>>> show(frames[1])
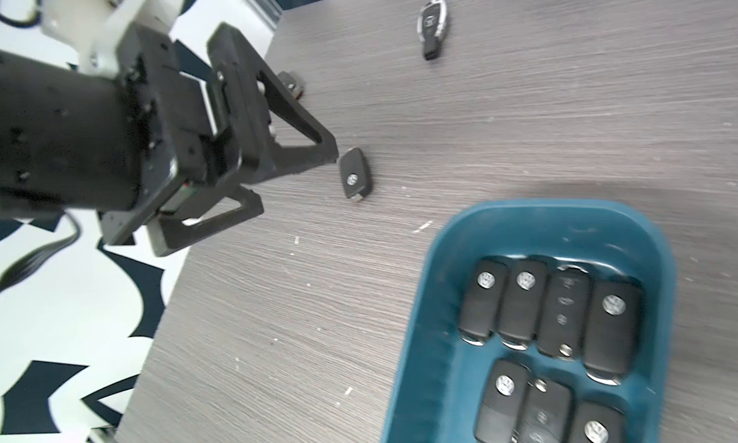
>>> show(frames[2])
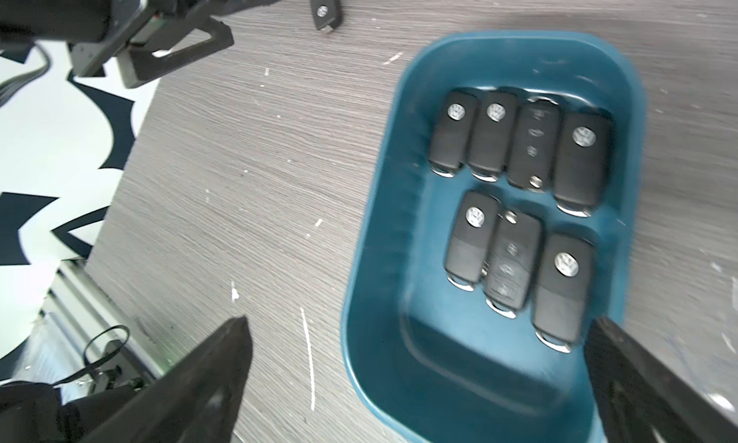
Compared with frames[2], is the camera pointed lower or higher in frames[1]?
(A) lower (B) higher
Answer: B
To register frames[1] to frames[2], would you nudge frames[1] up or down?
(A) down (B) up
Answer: B
